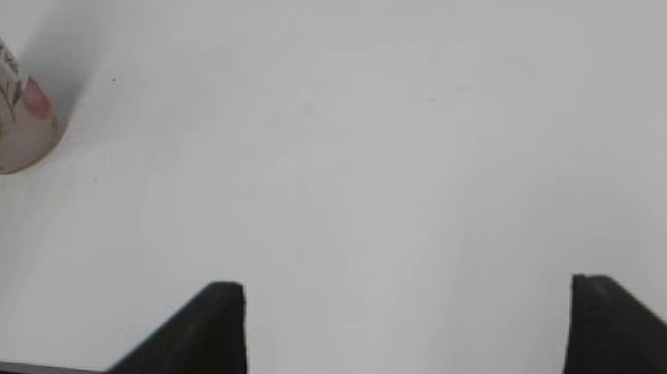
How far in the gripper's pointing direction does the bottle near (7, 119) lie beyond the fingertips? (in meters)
The forward offset of the bottle near (7, 119) from the gripper's fingertips along the approach axis is 0.291m.
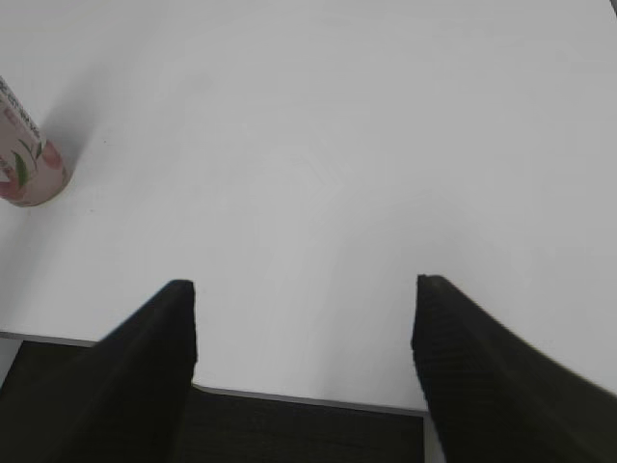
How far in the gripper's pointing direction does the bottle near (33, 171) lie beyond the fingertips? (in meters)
The forward offset of the bottle near (33, 171) from the gripper's fingertips along the approach axis is 0.291m.
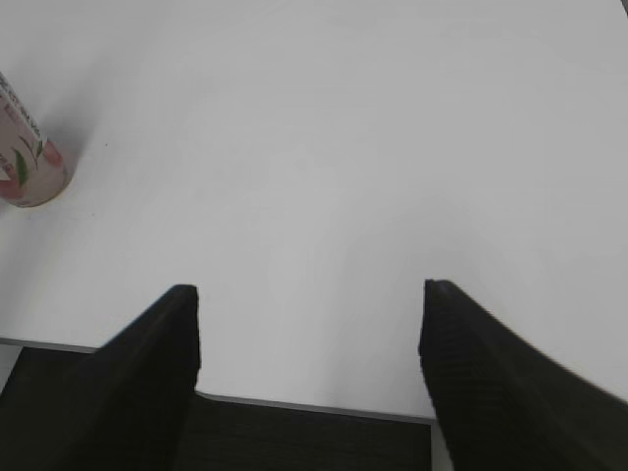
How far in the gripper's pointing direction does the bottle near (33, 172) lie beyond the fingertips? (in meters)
The forward offset of the bottle near (33, 172) from the gripper's fingertips along the approach axis is 0.291m.
